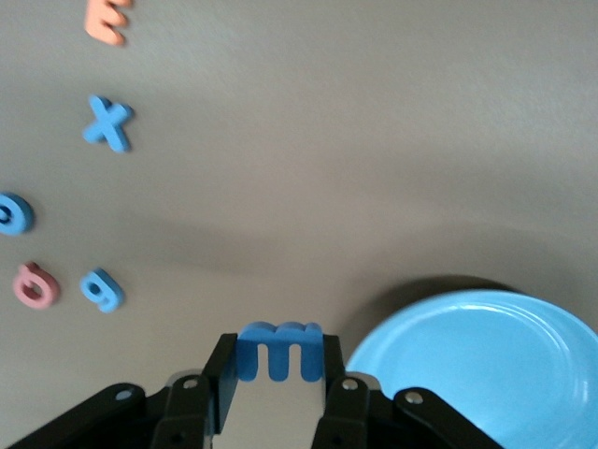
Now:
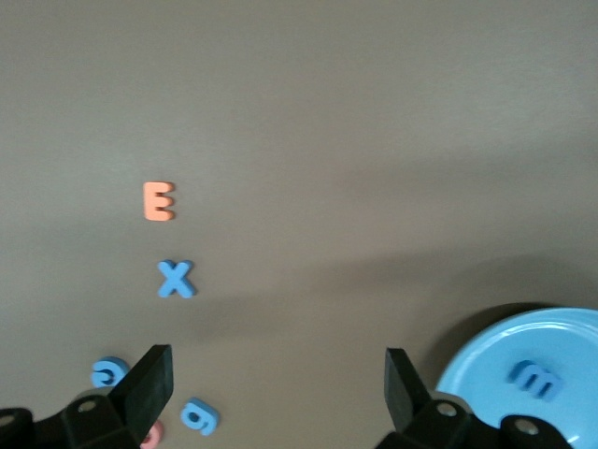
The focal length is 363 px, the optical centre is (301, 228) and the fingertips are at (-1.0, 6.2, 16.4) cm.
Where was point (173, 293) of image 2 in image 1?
[102, 140]
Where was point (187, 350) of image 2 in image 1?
[106, 213]
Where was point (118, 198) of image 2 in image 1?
out of view
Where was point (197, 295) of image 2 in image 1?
[130, 153]
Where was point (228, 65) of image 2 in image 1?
out of view
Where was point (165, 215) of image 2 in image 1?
[113, 37]
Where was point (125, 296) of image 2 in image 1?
[42, 126]
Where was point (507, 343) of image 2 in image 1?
[442, 320]
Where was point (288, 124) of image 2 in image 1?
out of view
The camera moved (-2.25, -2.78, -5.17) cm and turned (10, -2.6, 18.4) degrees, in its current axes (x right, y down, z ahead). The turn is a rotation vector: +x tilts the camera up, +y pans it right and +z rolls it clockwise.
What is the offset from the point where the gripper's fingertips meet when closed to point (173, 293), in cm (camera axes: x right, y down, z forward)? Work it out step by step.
Match in image 1: (102, 140)
Lens distortion: small
Without the rotation = (102, 140) rotated by (-10, 2.6, -18.4) degrees = (118, 267)
Shift in x = 118 - 173 = -55 px
Pixels from centre = 118 - 301 = -183 px
Depth = (focal length * move right - pixels from centre * move ahead) / shift = (363 * (-2.25) - (-183) * (-5.17)) / (-55) = (-816.75 - 946.11) / (-55) = -1762.86 / (-55) = 32.1 cm
Right of the camera = (x - centre x) * depth / focal length = (173 - 301) * 32.1 / 363 = -11.3 cm
Down from the camera = (y - centre y) * depth / focal length = (293 - 228) * 32.1 / 363 = 5.7 cm
Offset = (right, down, depth) - fingertips = (-11.3, 5.7, 32.1) - (-1.0, 6.2, 16.4) = (-10.3, -0.5, 15.7) cm
Would the fingertips close on that exact spot? no
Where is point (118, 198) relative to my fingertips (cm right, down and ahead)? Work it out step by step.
Match in image 1: out of view, so can't triangulate
Estimated depth ~ 30.4 cm
Right of the camera ~ -15.5 cm
Down from the camera ~ -2.5 cm
Offset = (right, down, depth) - fingertips = (-15.5, -2.5, 30.4) - (-1.0, 6.2, 16.4) = (-14.5, -8.7, 14.0) cm
Would the fingertips close on that exact spot? no
